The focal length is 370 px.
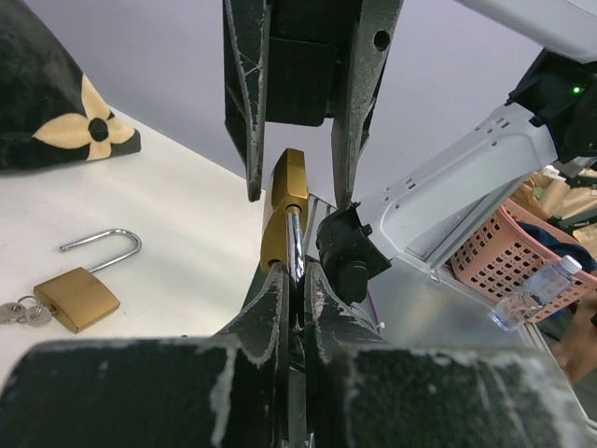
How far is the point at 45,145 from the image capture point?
41.7 centimetres

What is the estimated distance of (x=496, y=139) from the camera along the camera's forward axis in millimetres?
336

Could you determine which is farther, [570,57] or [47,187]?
[47,187]

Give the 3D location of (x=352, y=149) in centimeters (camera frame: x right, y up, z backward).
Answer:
(2.2, 3.3, -16.6)

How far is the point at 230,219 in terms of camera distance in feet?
1.823

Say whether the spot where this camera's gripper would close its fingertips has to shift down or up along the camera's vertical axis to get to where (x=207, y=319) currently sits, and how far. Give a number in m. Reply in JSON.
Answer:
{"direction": "down", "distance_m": 0.086}

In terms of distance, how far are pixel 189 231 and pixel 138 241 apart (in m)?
0.077

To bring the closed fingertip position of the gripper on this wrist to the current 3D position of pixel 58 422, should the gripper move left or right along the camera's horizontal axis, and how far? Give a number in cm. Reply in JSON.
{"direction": "left", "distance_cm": 1.8}

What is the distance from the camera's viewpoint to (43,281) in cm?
33.7

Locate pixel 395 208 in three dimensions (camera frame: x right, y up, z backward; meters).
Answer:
(0.095, 0.015, -0.376)

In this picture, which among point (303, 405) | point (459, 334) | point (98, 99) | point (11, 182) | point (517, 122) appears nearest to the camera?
point (517, 122)

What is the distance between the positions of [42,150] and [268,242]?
15.43 inches

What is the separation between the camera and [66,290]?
0.324 m

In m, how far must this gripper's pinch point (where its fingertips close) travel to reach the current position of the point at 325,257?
0.257

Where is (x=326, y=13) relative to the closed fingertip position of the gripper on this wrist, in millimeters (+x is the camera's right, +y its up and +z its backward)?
(13, 123, -30)

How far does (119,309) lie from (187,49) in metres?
0.480

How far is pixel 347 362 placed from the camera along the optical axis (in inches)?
1.57

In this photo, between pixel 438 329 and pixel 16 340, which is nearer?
pixel 16 340

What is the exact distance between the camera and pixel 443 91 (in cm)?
61.4

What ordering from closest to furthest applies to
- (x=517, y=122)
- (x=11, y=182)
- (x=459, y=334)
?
1. (x=517, y=122)
2. (x=11, y=182)
3. (x=459, y=334)

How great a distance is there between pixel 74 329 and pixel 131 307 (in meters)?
0.058

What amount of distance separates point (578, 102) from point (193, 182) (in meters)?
0.495

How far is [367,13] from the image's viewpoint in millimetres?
165

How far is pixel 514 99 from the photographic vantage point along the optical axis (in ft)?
1.148

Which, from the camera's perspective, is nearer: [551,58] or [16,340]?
[16,340]

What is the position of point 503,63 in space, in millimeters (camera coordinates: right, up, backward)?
(321, 258, -580)

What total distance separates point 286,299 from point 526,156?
320mm
